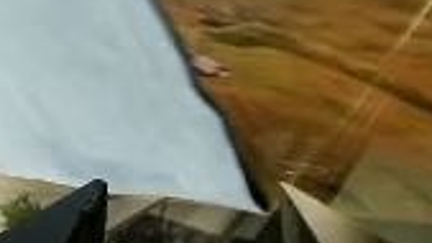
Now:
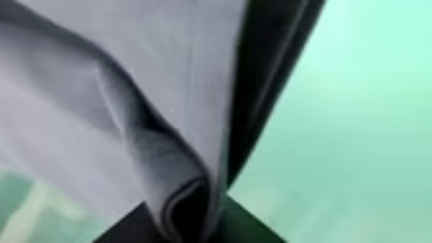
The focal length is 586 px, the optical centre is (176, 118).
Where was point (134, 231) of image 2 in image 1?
on the gripper
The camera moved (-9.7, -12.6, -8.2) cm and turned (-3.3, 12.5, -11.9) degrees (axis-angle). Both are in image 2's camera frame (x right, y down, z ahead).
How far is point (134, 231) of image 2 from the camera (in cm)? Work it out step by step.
Same point in image 1: it moves with the camera, so can't triangulate
Estimated depth ≈ 12.7 cm
